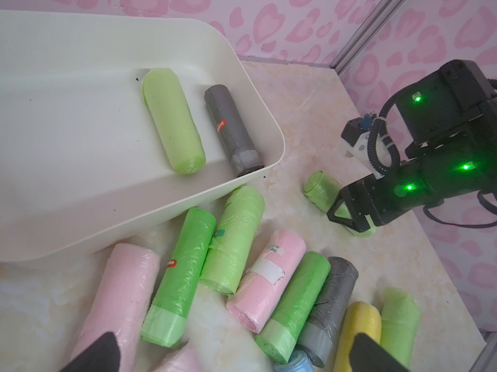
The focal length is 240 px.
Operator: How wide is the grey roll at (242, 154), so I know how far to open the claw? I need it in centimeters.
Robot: About 4.3 centimeters
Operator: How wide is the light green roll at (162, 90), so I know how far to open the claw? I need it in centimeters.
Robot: About 5.0 centimeters
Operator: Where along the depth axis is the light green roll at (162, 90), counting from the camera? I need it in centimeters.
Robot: About 33.2 centimeters
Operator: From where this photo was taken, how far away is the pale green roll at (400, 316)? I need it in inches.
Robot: About 14.3 inches
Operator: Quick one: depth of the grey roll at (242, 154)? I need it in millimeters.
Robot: About 354 millimeters
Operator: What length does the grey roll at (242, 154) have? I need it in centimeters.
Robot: About 14.8 centimeters
